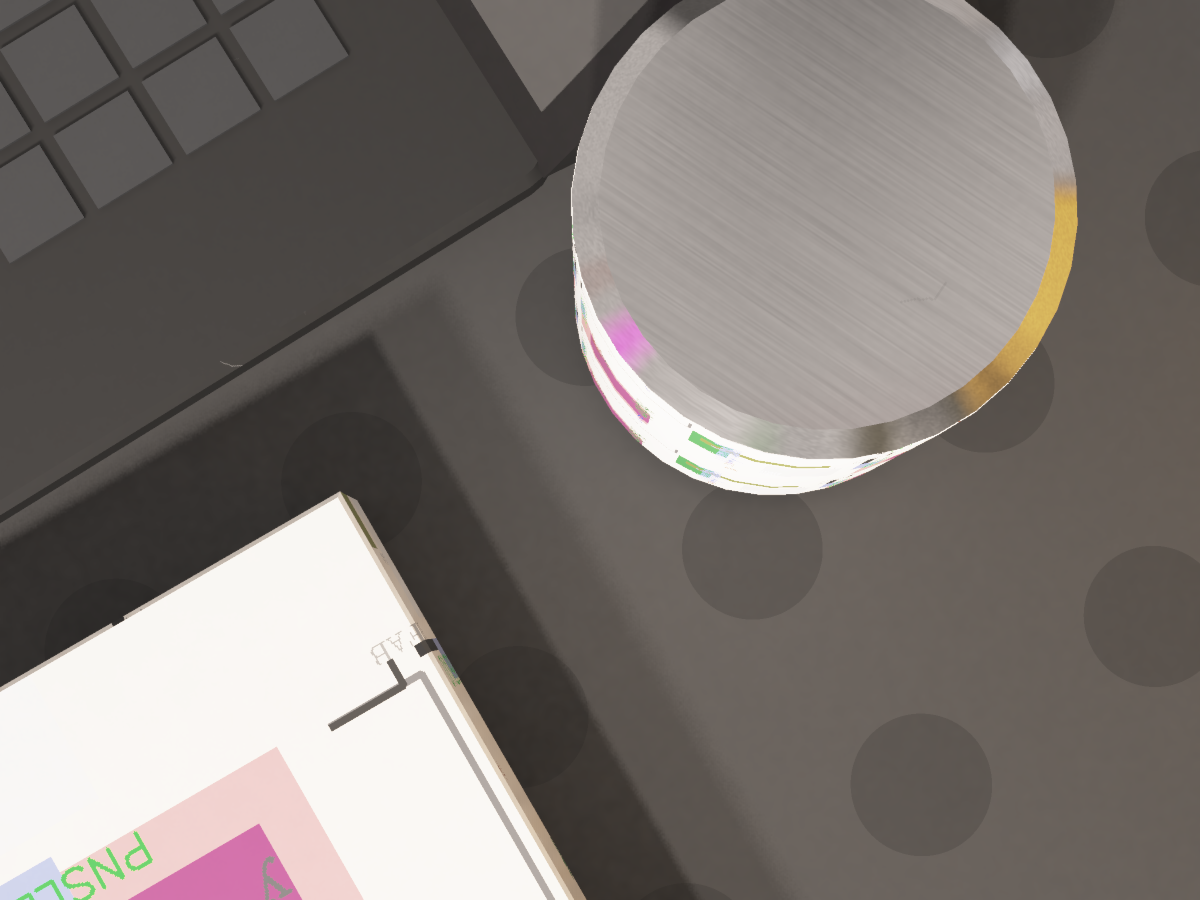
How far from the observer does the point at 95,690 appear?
42.7cm

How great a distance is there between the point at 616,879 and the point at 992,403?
0.373ft

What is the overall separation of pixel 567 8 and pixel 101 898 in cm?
17.4

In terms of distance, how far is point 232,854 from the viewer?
0.425 meters

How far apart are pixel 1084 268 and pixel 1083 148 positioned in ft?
0.075

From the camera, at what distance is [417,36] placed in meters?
0.457

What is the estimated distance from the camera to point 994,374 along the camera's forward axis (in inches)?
14.04

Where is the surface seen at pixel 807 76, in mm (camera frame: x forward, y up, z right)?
(358, 54, 30)

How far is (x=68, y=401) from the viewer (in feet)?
1.484

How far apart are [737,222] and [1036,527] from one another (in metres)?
0.133

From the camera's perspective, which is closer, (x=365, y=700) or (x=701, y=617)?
(x=365, y=700)

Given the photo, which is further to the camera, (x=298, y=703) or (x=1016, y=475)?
(x=1016, y=475)

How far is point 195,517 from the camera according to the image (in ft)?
1.519

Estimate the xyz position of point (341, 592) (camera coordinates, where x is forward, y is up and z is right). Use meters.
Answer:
(0.428, -0.025, -0.045)

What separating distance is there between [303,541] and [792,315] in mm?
114

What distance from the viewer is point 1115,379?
1.528ft

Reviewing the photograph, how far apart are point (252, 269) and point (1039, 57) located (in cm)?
15.4

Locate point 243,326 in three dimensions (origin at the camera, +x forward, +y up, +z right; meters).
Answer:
(0.453, 0.023, -0.065)

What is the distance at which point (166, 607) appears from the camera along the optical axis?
0.428 metres

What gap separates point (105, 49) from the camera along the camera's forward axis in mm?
457
